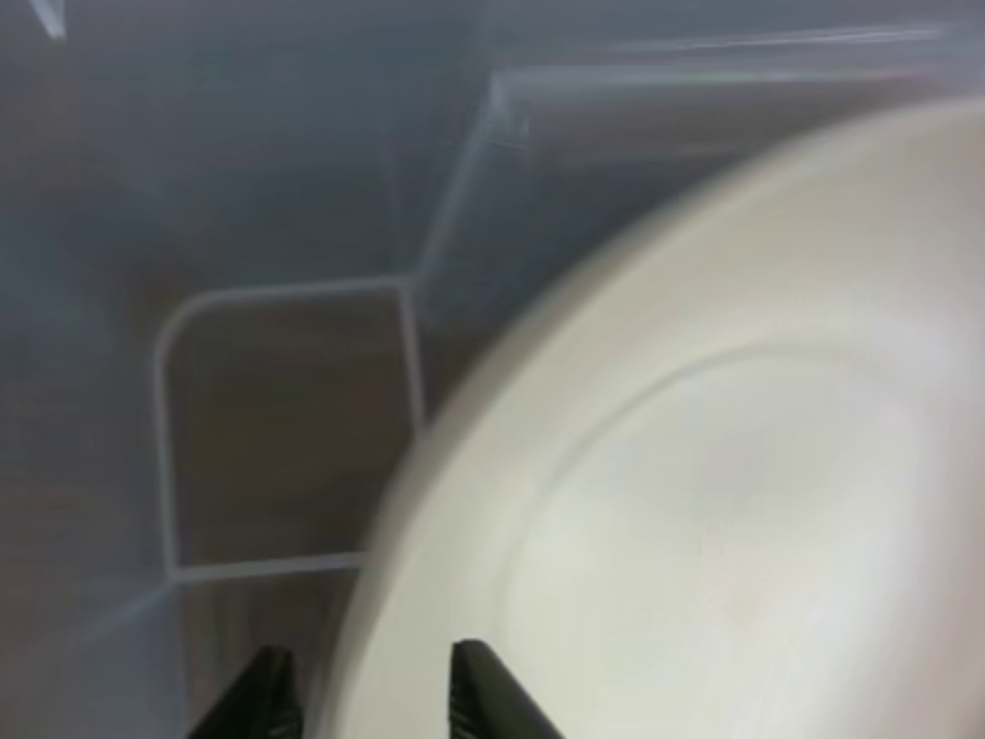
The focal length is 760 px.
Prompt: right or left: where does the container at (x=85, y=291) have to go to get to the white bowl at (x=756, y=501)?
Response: Right.

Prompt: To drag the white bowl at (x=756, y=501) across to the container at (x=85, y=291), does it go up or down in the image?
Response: Up.

